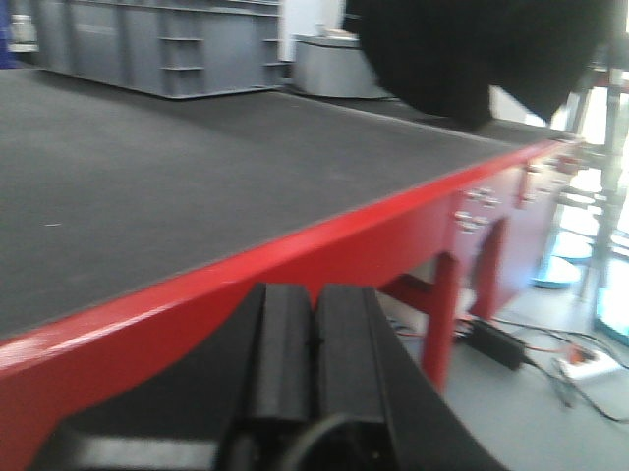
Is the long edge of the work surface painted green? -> No, the edge is red.
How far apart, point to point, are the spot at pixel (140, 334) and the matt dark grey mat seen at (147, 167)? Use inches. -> They're about 15.2 inches apart.
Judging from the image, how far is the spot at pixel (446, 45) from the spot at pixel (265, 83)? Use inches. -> About 22.8 inches, straight-line.
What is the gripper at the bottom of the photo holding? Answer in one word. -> Nothing
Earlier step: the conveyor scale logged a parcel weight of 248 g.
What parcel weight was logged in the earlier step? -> 248 g
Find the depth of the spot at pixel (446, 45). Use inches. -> The depth is 39.5 inches.
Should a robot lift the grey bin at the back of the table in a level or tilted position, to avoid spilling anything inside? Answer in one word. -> Level
